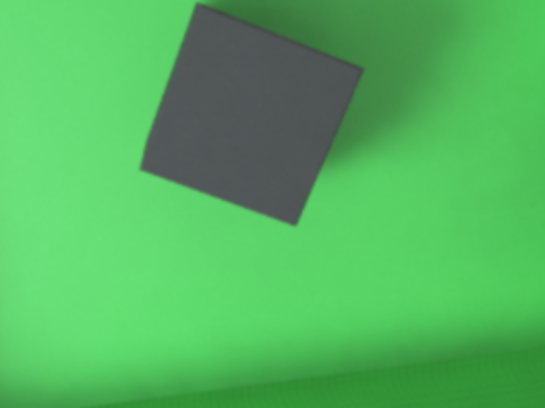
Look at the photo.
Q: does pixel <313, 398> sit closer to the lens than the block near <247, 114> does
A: No
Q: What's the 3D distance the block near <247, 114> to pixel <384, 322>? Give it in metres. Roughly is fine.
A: 0.08 m
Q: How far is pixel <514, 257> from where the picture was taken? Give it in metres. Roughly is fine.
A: 0.21 m
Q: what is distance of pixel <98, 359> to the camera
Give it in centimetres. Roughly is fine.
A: 20 cm
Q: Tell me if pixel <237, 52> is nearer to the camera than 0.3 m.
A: Yes
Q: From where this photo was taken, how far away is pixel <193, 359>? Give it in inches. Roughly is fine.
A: 8 in
